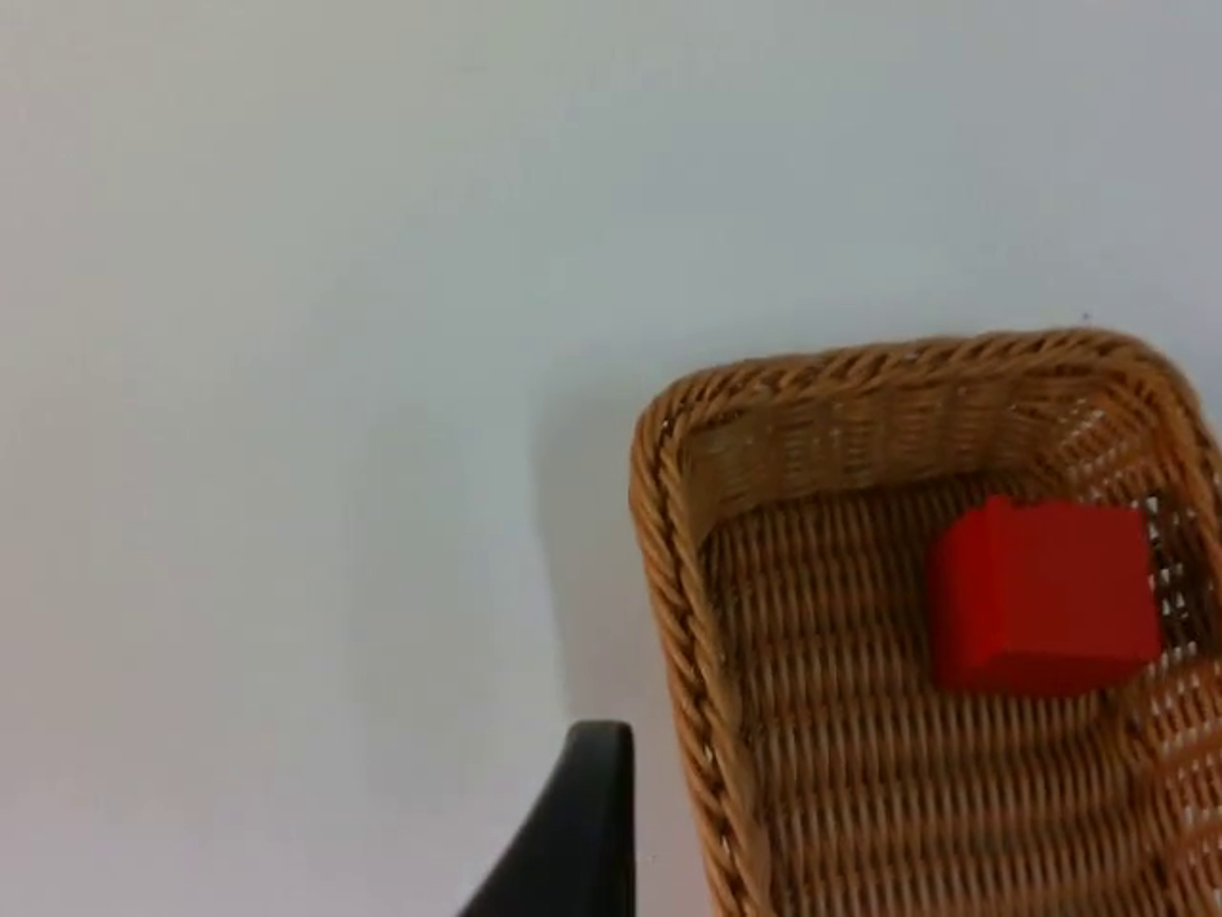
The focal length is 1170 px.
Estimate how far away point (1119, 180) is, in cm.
49.6
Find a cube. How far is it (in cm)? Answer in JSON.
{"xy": [1045, 595], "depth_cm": 35.1}
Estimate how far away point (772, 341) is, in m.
0.449
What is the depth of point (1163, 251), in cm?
48.6
